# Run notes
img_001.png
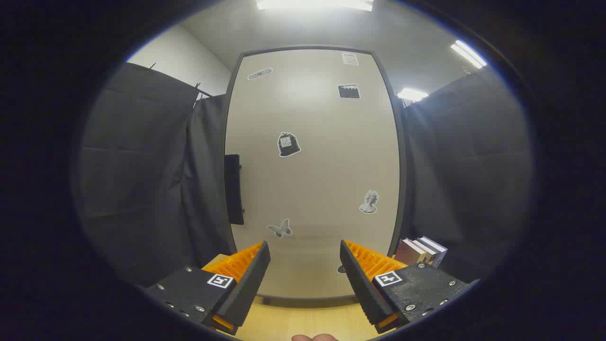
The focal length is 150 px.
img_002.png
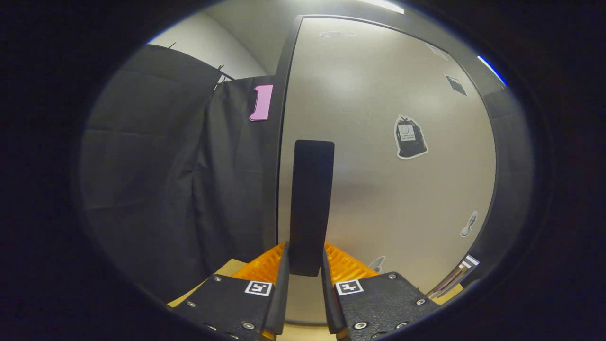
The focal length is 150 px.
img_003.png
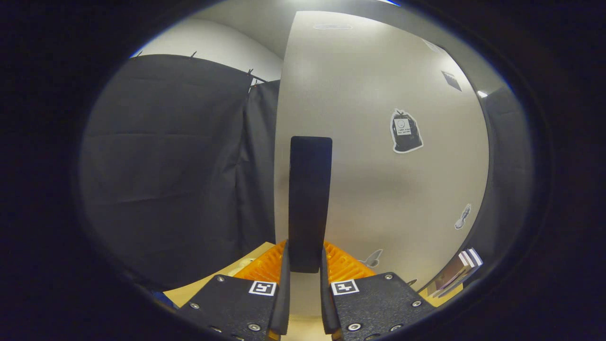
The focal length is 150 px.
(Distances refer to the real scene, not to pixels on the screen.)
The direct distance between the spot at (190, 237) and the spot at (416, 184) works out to 123.7 cm.
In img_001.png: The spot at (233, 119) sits 28.0 cm from the camera.
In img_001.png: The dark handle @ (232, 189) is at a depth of 26.0 cm.
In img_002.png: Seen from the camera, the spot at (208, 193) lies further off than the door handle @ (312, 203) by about 82.2 cm.
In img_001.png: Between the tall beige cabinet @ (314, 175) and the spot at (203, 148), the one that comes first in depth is the tall beige cabinet @ (314, 175).
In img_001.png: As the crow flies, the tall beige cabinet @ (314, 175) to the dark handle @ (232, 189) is 15.2 cm.
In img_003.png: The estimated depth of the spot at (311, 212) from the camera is 11.8 cm.
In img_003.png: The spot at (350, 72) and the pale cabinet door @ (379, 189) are 15.4 cm apart.
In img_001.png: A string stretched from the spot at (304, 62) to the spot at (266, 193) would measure 35.2 cm.
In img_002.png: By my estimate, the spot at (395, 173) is 13.7 cm from the camera.
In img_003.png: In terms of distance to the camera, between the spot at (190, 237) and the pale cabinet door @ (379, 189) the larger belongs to the spot at (190, 237).
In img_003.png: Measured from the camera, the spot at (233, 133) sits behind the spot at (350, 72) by 101.6 cm.
